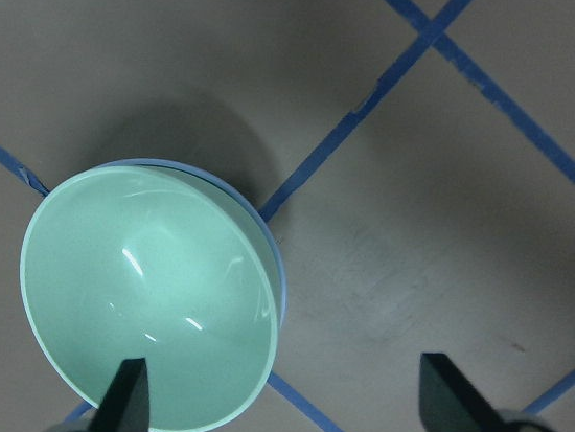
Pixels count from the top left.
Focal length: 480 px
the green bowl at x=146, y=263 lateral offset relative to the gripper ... 8 cm left.
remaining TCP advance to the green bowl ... 17 cm.
